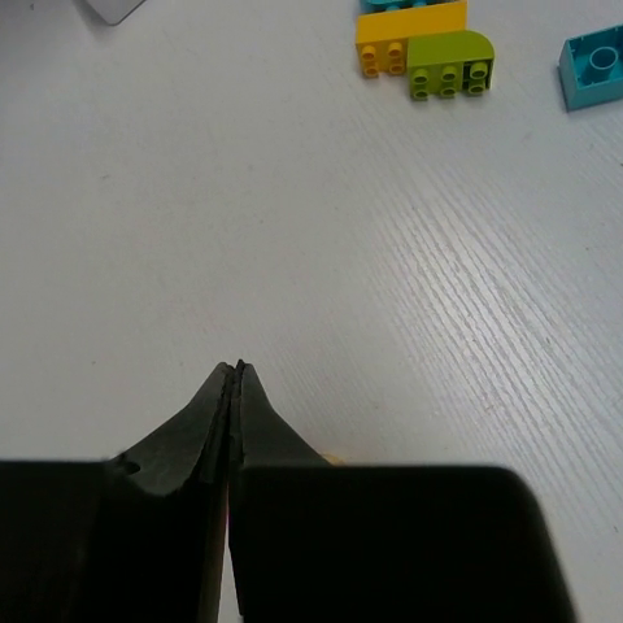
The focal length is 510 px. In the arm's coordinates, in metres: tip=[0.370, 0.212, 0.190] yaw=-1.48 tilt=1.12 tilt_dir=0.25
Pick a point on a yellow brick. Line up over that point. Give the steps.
Yellow brick: pixel (382, 35)
Spot straight below the gripper: (334, 402)
Gap right in the image ≈ 0.041 m
Gap up in the image ≈ 0.216 m
Image right, in the arm's axes = (cos(yaw), sin(yaw)) = (cos(-1.48), sin(-1.48)) = (0.091, -0.996)
Image up, in the arm's axes = (-sin(yaw), cos(yaw)) = (0.996, 0.091)
Move = gap right * image right + gap up * image up = 0.041 * (0.091, -0.996) + 0.216 * (0.996, 0.091) = (0.219, -0.021) m
Goal = tip + move = (0.370, 0.212) + (0.219, -0.021) = (0.589, 0.191) m
Length of the move = sqrt(0.219^2 + (-0.021)^2) = 0.220 m
Lined up to begin with (within 0.02 m)? 0.220 >= 0.02, so no
